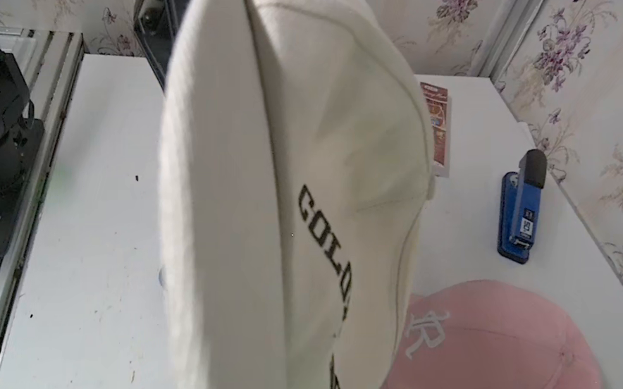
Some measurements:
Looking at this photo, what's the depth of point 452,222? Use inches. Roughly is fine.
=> 25 in
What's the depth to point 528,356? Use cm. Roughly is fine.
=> 40 cm
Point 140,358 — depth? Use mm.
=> 438 mm
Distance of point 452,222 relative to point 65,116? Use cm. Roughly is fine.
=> 54 cm
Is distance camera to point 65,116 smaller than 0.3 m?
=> no
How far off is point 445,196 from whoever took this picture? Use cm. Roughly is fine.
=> 67 cm
